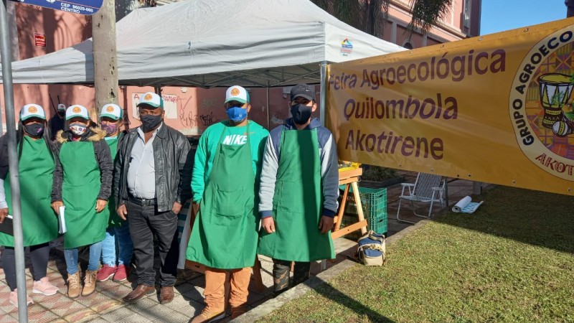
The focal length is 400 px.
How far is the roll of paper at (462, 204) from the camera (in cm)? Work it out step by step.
Edge pixels: (469, 195), (454, 212)
True size ≈ 34.2 cm
Size in pixels = √((469 - 454)² + (212 - 195)²) = 23 px
Depth = focal length × true size / size in pixels = 400 × 34.2 / 23 = 594.8 cm
